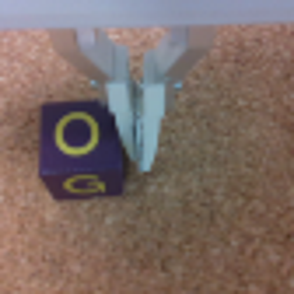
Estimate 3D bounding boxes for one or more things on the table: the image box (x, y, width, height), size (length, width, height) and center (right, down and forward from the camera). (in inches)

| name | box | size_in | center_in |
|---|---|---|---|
| purple letter block | [38, 102, 84, 98] | [1.3, 1.3, 1.6] | [-1.1, 0.1, 6.8] |

